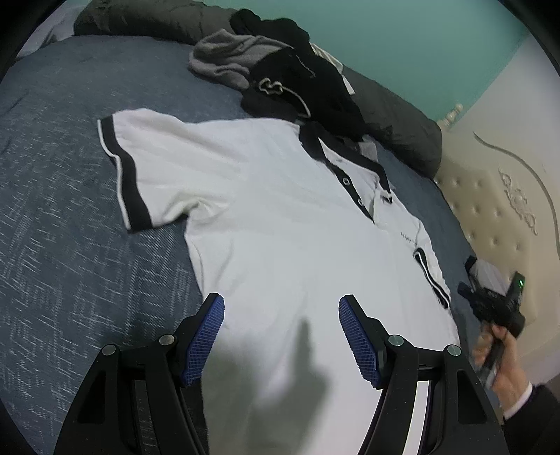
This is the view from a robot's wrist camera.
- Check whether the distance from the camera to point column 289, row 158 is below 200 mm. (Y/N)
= N
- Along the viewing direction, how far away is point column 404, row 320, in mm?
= 227
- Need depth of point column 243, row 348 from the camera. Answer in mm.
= 125
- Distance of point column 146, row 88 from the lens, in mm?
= 222
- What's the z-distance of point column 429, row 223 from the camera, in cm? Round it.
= 57
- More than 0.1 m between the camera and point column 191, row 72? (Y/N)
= Y
